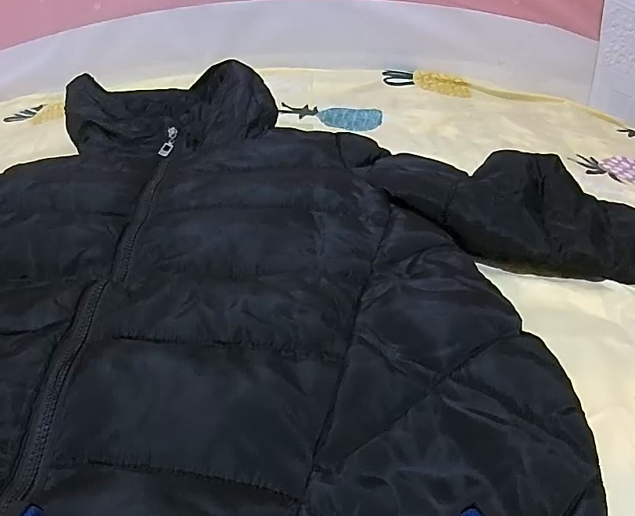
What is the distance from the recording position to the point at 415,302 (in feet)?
0.892

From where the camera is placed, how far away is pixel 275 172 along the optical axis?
0.406 meters

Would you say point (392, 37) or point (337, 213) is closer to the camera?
point (337, 213)

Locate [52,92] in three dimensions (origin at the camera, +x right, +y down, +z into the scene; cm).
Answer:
(-52.6, -38.0, 88.2)

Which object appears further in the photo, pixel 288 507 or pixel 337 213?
pixel 337 213

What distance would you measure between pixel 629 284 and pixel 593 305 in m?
0.073

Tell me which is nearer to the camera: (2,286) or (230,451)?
(230,451)

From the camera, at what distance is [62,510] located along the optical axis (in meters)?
0.143

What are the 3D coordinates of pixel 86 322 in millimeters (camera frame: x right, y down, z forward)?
(-118, 30, 230)

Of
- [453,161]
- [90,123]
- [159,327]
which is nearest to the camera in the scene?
[159,327]

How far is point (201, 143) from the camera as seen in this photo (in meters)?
0.488

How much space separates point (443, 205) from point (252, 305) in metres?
0.193

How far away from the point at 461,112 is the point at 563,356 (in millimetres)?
588

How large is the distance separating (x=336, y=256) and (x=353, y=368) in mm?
102

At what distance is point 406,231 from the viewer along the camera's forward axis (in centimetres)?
35.1

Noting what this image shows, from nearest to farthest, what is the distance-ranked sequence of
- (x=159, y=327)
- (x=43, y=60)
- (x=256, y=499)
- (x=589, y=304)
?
(x=256, y=499)
(x=159, y=327)
(x=589, y=304)
(x=43, y=60)

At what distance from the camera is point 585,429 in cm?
19.1

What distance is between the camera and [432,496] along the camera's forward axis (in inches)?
6.56

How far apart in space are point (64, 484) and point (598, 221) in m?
0.466

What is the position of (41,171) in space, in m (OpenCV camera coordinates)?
(-0.229, -0.086, 0.369)

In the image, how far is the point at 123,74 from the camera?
2.900 ft

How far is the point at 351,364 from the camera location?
229 mm
